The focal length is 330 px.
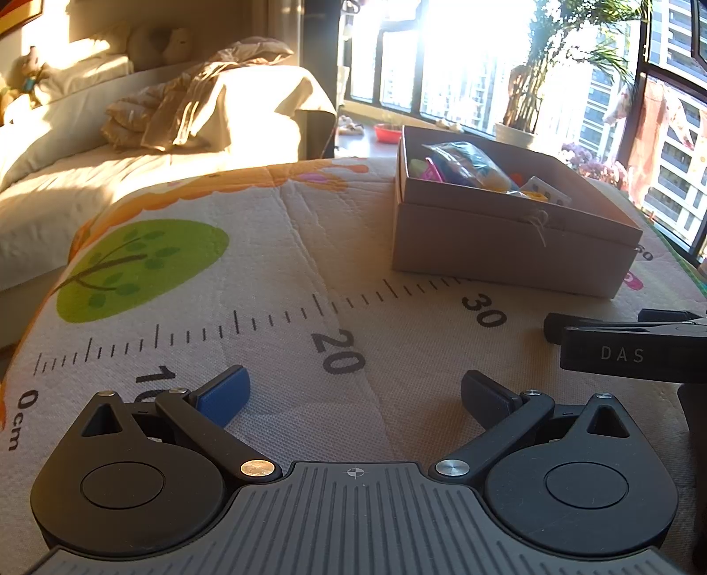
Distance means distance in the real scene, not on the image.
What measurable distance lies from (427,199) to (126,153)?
0.976m

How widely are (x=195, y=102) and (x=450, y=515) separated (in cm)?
89.1

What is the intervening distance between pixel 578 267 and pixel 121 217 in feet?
1.399

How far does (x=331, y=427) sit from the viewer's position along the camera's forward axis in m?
0.138

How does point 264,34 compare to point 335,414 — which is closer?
point 335,414

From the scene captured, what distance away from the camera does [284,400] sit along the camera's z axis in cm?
14.7

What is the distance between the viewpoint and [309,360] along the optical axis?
0.547ft

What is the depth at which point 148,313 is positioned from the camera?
0.181m

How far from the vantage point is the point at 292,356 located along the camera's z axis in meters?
0.167

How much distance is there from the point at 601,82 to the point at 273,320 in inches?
92.04

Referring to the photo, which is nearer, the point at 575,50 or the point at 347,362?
the point at 347,362

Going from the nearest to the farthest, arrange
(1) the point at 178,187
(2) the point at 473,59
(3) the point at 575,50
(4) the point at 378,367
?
(4) the point at 378,367
(1) the point at 178,187
(3) the point at 575,50
(2) the point at 473,59

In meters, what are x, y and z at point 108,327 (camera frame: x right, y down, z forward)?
(-0.156, 0.023, 0.168)

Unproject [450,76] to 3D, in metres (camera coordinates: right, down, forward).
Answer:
(0.863, -1.908, 2.397)

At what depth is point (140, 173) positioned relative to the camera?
666mm

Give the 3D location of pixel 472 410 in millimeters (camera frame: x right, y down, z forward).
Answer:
(48, 48, 121)

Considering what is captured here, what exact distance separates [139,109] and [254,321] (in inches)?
40.50

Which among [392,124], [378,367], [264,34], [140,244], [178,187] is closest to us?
[378,367]

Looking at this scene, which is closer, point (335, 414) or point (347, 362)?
point (335, 414)

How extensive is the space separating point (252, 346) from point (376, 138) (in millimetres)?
2911

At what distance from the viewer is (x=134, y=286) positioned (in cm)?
20.1

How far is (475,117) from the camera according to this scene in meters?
2.406

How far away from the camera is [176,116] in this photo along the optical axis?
0.660 metres
